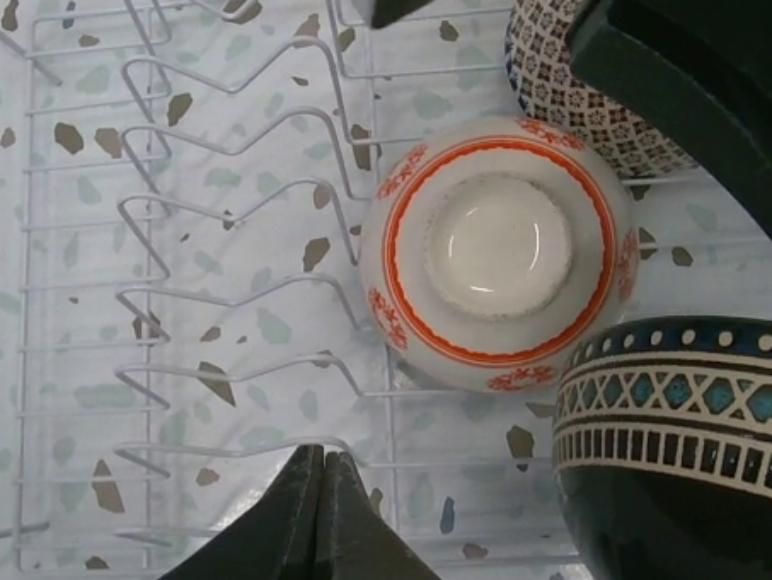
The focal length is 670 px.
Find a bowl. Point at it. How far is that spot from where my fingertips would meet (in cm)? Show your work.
Where the fingertips would meet: at (325, 463), depth ≈ 14.8 cm
Bowl: at (500, 253), depth ≈ 22.3 cm
Forward = object depth - fingertip depth = 22.3 - 14.8 = 7.5 cm
Right of the fingertips ≈ 5.5 cm
Down from the fingertips ≈ -5.8 cm
Total distance = √(forward² + right² + down²) = √(7.5² + 5.5² + (-5.8)²) = 11.0 cm
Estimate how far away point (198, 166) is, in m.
0.337
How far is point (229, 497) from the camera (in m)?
0.315
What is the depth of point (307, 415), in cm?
31.6
